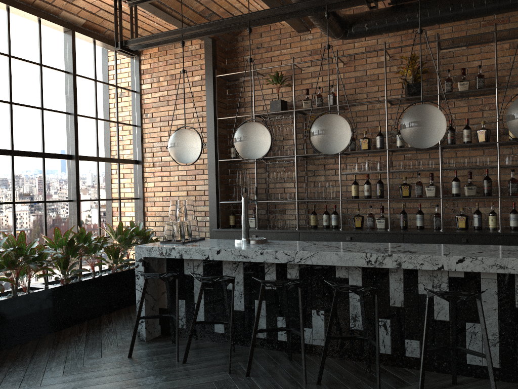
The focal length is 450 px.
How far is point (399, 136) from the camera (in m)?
5.223
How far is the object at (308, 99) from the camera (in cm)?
574.3
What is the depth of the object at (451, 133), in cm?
502.7
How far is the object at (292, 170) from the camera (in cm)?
575.3
